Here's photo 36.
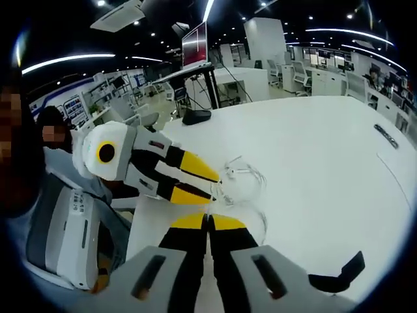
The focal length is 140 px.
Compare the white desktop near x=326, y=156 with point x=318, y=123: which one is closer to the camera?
The white desktop near x=326, y=156.

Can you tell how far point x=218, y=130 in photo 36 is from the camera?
37.6 centimeters.

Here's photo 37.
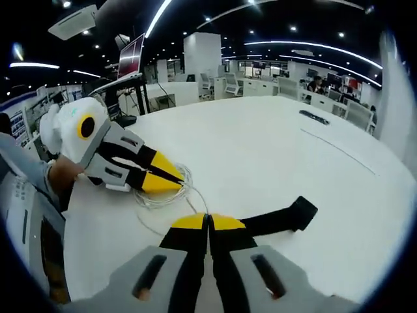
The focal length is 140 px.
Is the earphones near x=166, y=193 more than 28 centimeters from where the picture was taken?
No.

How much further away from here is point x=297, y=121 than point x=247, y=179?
21.3 centimeters.

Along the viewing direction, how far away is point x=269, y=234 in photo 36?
13.8 centimeters.

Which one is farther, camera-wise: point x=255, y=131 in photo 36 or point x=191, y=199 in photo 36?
Point x=255, y=131 in photo 36.

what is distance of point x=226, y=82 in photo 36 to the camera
177.3 centimeters.

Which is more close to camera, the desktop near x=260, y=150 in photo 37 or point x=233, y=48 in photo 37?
The desktop near x=260, y=150 in photo 37.

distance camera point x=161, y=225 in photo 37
13.3 centimeters.

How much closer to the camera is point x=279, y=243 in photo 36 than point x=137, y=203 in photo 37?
3.2 centimeters.

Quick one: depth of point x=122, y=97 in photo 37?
147.2 centimeters.

